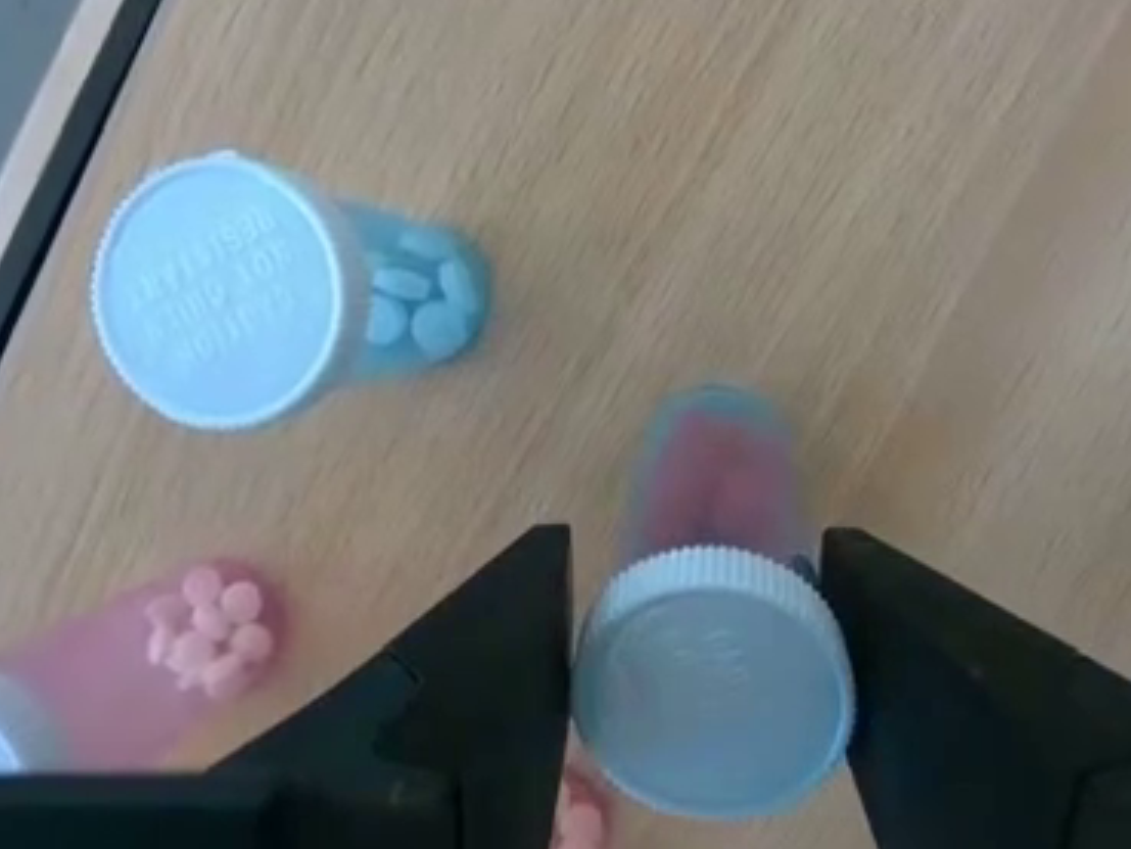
[request] Is the pink bottle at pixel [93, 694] to the left or right of the white cap at pixel [712, 666] in the image?
[reply] left
[request] Looking at the gripper camera image, is the white cap at pixel [712, 666] wider than 2 in?
[reply] no
